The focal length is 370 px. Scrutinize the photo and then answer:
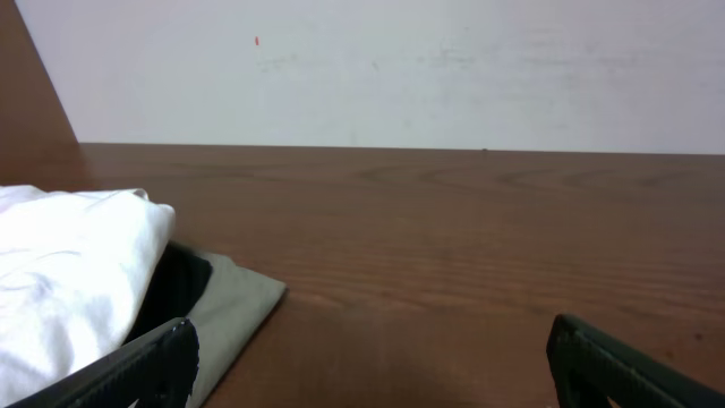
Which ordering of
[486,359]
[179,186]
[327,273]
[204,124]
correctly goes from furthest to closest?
1. [204,124]
2. [179,186]
3. [327,273]
4. [486,359]

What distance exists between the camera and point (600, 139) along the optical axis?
1.920 ft

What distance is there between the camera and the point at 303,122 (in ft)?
1.99

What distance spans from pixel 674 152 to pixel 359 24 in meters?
0.54

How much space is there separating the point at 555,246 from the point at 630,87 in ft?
1.07

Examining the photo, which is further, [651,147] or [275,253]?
[651,147]

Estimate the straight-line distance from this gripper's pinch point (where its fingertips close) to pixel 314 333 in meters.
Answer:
0.22

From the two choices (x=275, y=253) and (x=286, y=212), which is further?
(x=286, y=212)

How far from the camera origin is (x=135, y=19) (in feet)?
1.80

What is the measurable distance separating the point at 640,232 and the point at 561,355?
0.42 metres

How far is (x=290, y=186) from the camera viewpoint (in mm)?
506

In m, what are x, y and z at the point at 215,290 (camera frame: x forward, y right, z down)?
(0.294, -0.121, 0.069)

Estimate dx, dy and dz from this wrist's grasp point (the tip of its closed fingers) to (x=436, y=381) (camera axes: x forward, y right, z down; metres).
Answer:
(0.167, 0.051, 0.093)

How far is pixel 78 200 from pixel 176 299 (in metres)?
0.10

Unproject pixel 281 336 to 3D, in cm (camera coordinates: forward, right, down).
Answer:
(29.6, -6.8, 10.6)

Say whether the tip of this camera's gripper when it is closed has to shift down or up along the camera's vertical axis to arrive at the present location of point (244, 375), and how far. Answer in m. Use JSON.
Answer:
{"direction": "down", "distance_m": 0.091}

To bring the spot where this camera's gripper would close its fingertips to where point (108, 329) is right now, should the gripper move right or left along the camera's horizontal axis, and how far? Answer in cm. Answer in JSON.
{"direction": "left", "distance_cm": 14.2}

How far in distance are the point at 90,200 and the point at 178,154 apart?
14.68 inches

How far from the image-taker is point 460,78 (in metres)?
0.55

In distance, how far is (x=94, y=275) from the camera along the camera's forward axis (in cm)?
21.4

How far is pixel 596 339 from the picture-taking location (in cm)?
7.7

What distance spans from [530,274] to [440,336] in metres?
0.12

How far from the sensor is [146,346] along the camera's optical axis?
0.249 feet

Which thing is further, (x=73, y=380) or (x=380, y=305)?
(x=380, y=305)

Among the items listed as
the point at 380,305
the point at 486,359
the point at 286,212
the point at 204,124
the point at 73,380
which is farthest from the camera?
the point at 204,124

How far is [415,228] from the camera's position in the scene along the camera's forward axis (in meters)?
0.42

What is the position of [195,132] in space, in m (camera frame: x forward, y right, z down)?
(0.629, -0.293, -0.125)
